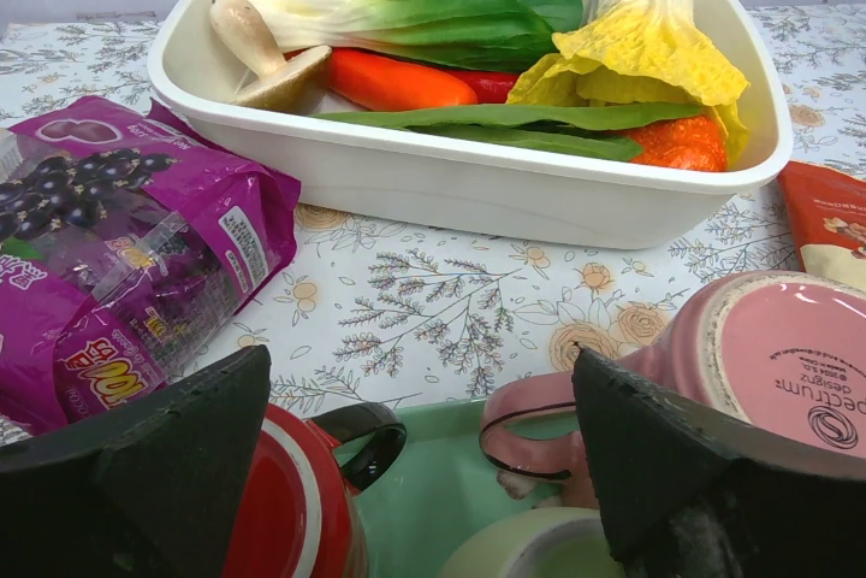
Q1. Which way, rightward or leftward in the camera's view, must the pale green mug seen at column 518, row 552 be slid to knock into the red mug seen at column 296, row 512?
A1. leftward

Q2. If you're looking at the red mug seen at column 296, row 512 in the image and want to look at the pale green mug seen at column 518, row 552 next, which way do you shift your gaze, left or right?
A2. right

